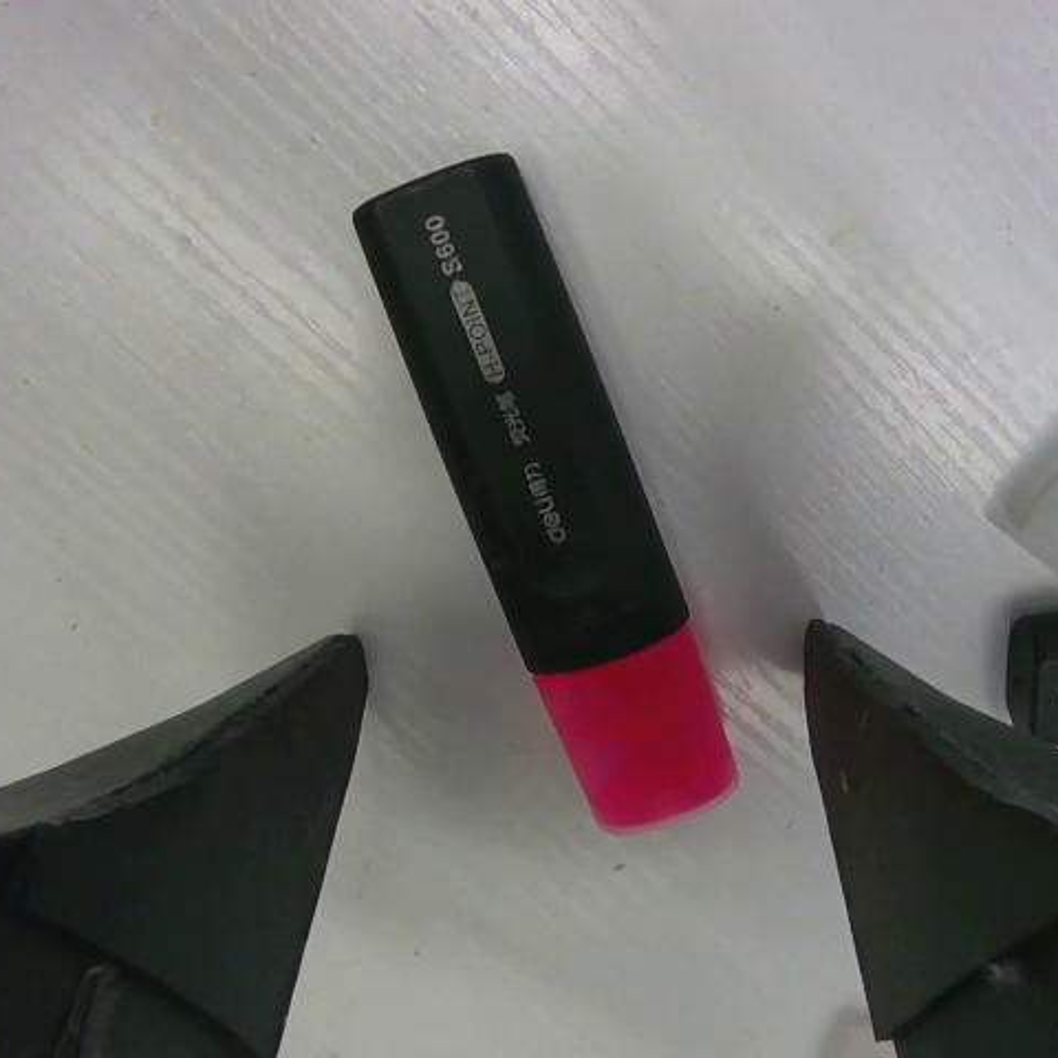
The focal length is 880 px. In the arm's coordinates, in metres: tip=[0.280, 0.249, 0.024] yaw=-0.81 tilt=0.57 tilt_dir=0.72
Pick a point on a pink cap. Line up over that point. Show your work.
Pink cap: pixel (635, 739)
Spot straight below the gripper: (582, 647)
Error right in the image ≈ 0.009 m
Error up in the image ≈ -0.010 m
Image right, in the arm's axes = (cos(yaw), sin(yaw)) = (cos(-0.81), sin(-0.81)) = (0.689, -0.724)
Image up, in the arm's axes = (-sin(yaw), cos(yaw)) = (0.724, 0.689)
Move = error right × image right + error up × image up = 0.009 × (0.689, -0.724) + (-0.010) × (0.724, 0.689) = (-0.001, -0.013) m
Target = tip + move = (0.280, 0.249) + (-0.001, -0.013) = (0.279, 0.236) m
Distance to move = √((-0.001)² + (-0.013)²) = 0.013 m
Lined up to begin with (within 0.02 m)? 0.013 < 0.02, so yes
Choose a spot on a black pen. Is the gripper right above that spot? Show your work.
Black pen: pixel (510, 422)
Spot straight below the gripper: (582, 647)
Error right in the image ≈ -0.009 m
Error up in the image ≈ 0.042 m
Image right, in the arm's axes = (cos(yaw), sin(yaw)) = (cos(-0.81), sin(-0.81)) = (0.689, -0.724)
Image up, in the arm's axes = (-sin(yaw), cos(yaw)) = (0.724, 0.689)
Move = error right × image right + error up × image up = -0.009 × (0.689, -0.724) + 0.042 × (0.724, 0.689) = (0.024, 0.035) m
Target = tip + move = (0.280, 0.249) + (0.024, 0.035) = (0.304, 0.284) m
Distance to move = √(0.024² + 0.035²) = 0.042 m
Lined up (within 0.02 m)? 0.042 ≥ 0.02, so no
